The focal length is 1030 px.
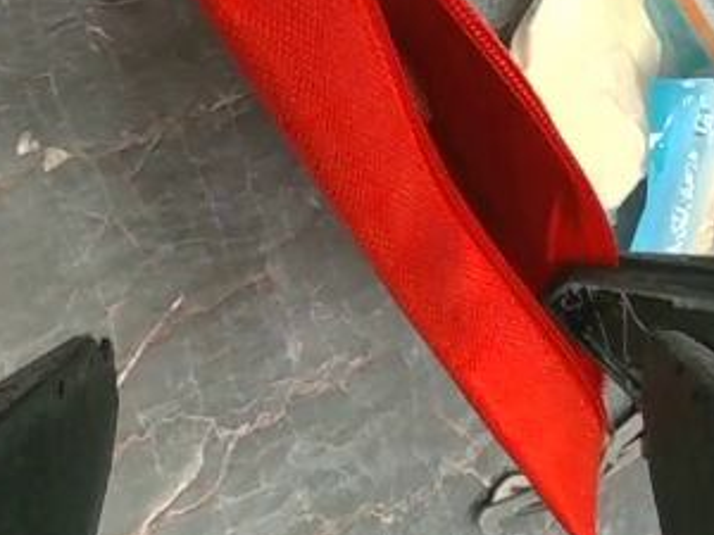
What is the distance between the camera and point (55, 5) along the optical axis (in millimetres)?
231

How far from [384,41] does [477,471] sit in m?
0.213

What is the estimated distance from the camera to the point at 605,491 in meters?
0.406

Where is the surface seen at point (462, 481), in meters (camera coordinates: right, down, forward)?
(0.036, 0.071, 0.346)

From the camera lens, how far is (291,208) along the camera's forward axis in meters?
0.283

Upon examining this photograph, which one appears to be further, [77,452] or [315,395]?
[315,395]

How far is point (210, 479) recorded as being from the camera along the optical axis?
278mm

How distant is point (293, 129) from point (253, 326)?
120 mm

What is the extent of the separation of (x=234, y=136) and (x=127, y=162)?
3.1 centimetres

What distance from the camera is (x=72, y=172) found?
23.9 centimetres

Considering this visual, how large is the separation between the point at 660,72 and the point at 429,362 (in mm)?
138

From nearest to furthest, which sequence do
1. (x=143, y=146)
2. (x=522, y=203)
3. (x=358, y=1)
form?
(x=358, y=1), (x=522, y=203), (x=143, y=146)

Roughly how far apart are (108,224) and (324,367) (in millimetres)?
82

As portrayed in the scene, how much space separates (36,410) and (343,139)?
74 mm

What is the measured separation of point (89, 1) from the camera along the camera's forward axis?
9.27 inches

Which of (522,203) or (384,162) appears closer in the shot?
(384,162)

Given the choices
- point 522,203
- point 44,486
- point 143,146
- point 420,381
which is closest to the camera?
point 44,486

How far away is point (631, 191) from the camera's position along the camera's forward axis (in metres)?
0.373

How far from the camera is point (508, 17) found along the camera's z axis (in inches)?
13.01

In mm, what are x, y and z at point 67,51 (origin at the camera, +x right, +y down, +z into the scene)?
(-66, -49, 234)

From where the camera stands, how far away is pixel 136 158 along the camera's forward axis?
250mm

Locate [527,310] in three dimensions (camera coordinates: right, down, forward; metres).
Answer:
(0.034, 0.008, 0.203)
